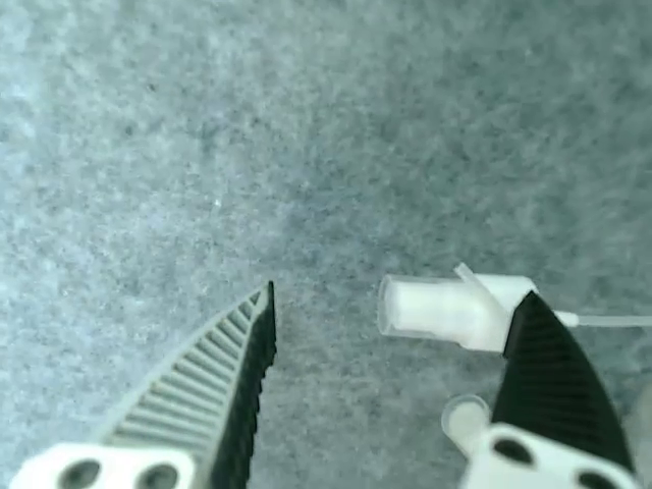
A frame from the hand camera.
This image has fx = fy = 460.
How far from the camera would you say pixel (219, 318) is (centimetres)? Its depth is about 11.2 cm.
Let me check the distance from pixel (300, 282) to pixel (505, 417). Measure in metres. ~0.074 m
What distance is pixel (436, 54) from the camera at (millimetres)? Roughly 121 mm.
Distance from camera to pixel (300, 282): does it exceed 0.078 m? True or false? true
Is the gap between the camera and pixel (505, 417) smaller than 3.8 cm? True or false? false
